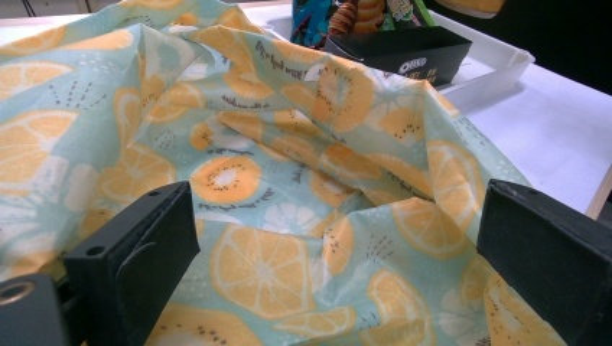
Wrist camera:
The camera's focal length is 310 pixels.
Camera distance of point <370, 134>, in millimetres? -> about 179 mm
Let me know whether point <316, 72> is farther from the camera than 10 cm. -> yes
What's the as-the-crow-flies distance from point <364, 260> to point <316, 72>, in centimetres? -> about 10.9 cm
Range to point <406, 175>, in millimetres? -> about 177 mm
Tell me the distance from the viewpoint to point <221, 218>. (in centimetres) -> about 19.0 cm
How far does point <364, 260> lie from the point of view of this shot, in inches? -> about 6.3 in
